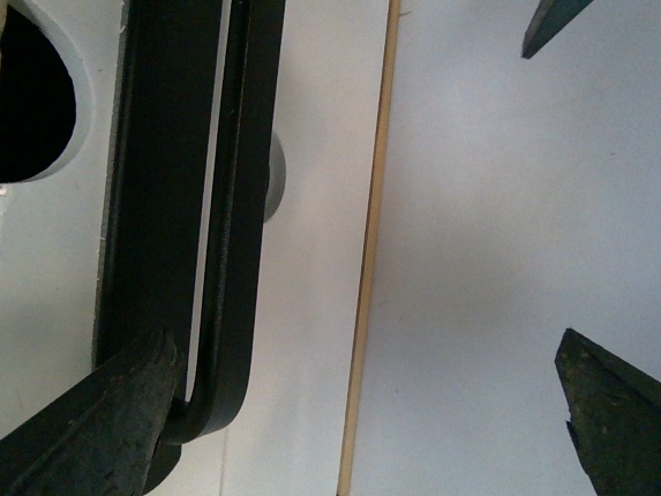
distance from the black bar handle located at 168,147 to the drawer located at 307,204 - 9cm
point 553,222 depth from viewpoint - 22cm
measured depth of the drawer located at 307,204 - 20cm
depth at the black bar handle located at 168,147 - 11cm
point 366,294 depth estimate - 26cm
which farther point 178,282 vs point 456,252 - point 456,252
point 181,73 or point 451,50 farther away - point 451,50
